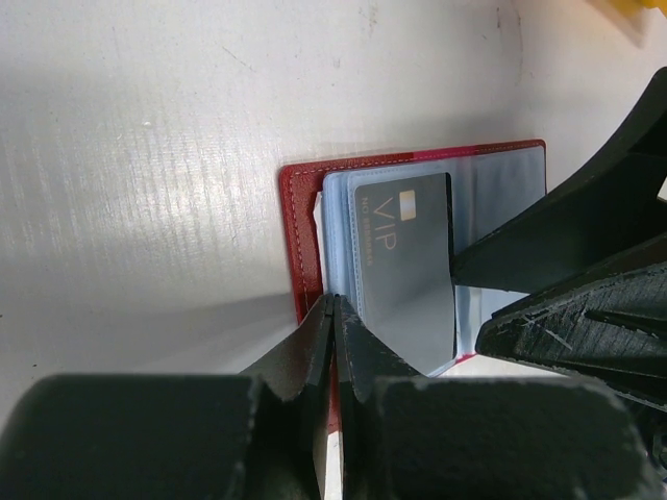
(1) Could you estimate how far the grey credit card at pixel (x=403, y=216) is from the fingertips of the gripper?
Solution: Roughly 4.5 centimetres.
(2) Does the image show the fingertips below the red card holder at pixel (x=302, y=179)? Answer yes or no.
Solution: Yes.
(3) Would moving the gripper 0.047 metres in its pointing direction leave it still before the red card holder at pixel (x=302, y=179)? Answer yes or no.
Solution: No.
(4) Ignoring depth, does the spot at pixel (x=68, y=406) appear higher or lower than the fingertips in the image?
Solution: Lower.
